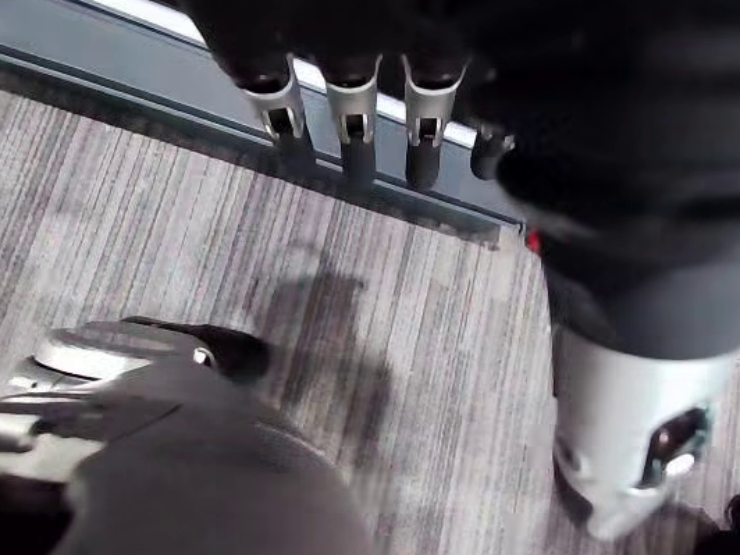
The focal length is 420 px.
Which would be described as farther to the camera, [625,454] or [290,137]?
[290,137]

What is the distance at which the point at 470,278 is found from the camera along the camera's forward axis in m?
0.625

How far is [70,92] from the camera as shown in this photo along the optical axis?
0.557 m

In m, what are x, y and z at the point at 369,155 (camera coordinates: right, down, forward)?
(0.000, -0.051, 0.176)

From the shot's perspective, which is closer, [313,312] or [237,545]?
[237,545]

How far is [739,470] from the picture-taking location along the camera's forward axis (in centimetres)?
69.0

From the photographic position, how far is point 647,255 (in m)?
0.062

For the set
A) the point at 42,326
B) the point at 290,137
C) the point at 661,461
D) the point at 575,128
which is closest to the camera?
the point at 575,128

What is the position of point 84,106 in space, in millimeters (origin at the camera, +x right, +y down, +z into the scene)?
(-353, -212, 559)

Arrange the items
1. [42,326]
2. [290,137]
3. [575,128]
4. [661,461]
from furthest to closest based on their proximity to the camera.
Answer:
[42,326], [290,137], [661,461], [575,128]

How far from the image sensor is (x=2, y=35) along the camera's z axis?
1.423 feet

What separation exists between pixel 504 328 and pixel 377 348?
0.650 ft

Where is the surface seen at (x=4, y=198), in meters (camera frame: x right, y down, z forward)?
(-0.427, -0.093, 0.534)

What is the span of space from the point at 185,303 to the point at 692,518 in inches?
33.98

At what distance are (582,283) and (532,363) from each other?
611 mm

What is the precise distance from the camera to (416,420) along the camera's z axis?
59.2 centimetres

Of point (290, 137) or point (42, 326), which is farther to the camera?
point (42, 326)

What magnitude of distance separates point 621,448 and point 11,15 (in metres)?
0.605

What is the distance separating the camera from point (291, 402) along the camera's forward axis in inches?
22.27

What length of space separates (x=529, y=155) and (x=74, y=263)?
604 mm

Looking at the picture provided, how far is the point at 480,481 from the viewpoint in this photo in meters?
0.600

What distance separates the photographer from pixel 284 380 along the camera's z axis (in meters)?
0.566

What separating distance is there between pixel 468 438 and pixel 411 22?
613mm
